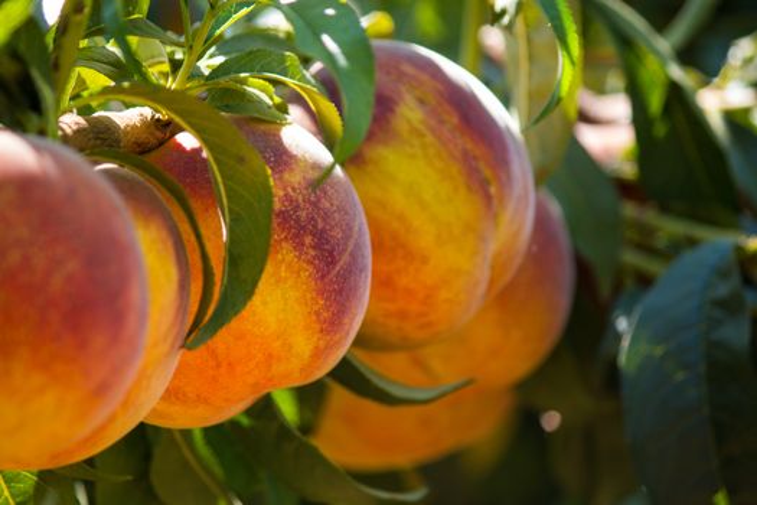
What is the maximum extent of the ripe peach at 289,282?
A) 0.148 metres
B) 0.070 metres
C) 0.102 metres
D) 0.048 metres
B
